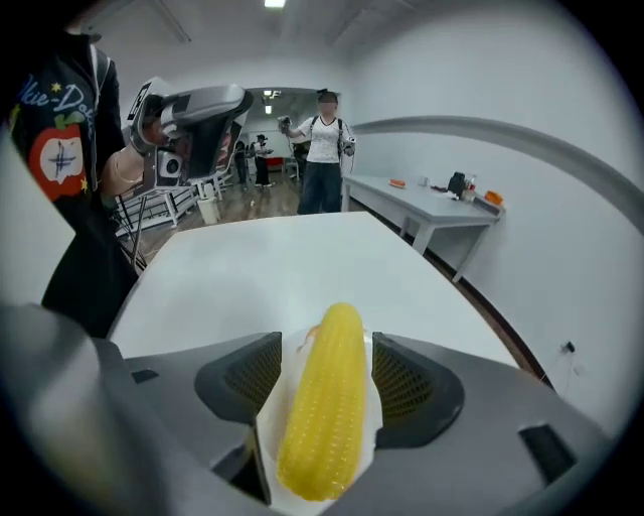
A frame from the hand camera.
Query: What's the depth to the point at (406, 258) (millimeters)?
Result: It's about 288 mm away.
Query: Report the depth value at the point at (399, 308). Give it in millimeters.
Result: I'd estimate 196 mm.
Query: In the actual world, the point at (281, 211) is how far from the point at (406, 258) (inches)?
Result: Estimated: 96.5 in.
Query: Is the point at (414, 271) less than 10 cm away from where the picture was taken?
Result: nope
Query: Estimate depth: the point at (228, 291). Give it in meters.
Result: Estimated at 0.212 m.
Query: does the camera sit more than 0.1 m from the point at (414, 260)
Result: yep
